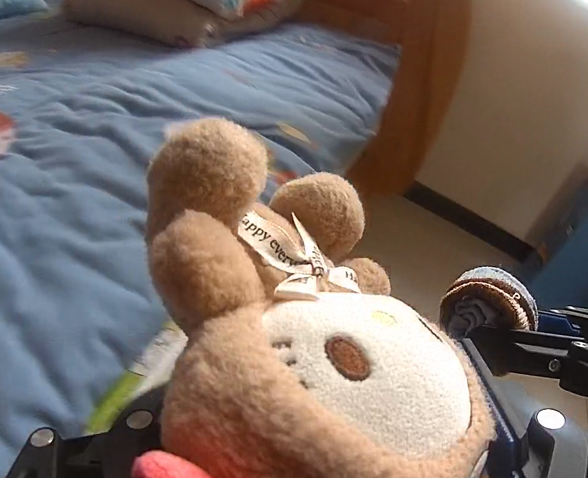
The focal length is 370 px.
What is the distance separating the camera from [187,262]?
7.3 centimetres

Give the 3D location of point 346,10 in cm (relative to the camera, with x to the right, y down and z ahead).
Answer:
(13.0, -67.7, 93.0)

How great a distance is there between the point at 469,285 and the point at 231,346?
0.398 ft

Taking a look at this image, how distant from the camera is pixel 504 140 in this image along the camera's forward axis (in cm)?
100.5

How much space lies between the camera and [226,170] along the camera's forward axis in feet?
0.27

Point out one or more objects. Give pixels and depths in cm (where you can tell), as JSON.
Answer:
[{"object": "plush toy", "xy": [320, 392]}, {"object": "bed", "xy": [45, 105], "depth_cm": 38.5}]

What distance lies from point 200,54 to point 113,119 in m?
0.29

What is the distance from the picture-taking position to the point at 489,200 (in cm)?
112.6

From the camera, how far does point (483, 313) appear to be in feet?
0.48

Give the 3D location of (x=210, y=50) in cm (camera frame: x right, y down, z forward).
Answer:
(-16.9, -35.6, 62.5)

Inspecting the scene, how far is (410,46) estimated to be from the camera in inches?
19.65

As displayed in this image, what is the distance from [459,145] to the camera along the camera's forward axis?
1.09 m

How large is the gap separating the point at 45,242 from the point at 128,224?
2.93 inches

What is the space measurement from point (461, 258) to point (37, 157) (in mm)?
1122

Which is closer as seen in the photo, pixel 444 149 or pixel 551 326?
pixel 551 326

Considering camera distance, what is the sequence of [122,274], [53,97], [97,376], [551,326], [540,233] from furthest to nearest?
[540,233] → [53,97] → [122,274] → [97,376] → [551,326]

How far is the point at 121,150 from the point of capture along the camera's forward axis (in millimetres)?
350

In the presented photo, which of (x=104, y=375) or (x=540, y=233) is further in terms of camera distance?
(x=540, y=233)
